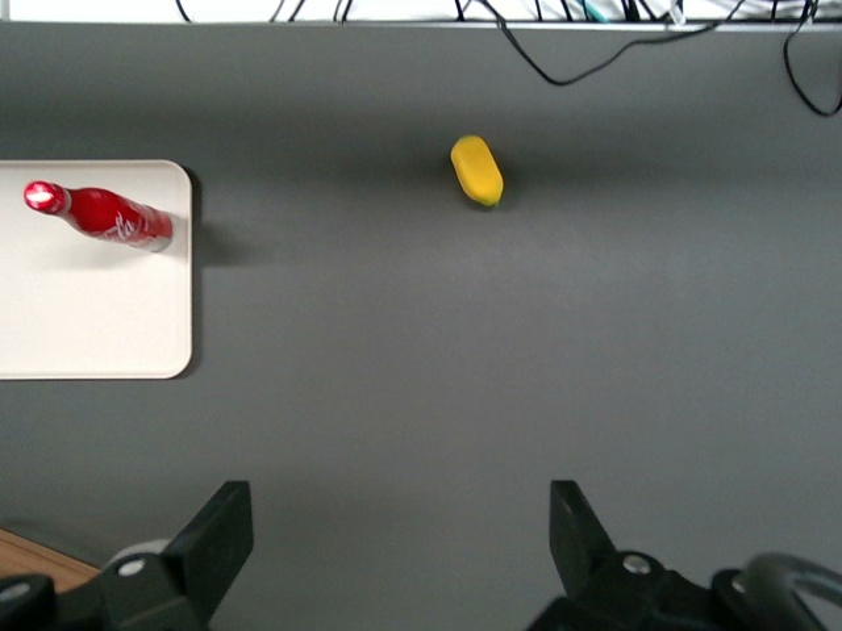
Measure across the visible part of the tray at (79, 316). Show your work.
True size ≈ 26.9 cm
Edges: (96, 161), (96, 377)
Size in the image = 377 − 161 = 216 px
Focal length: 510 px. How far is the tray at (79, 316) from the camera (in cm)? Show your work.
Distance from the camera = focal length × true size ÷ size in the image = 510 × 26.9 ÷ 216 = 63.5 cm
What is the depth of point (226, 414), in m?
0.622
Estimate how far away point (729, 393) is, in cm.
63.3
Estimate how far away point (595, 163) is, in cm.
63.4
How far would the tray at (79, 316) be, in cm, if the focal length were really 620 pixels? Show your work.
Distance from the camera = focal length × true size ÷ size in the image = 620 × 26.9 ÷ 216 = 77.2 cm
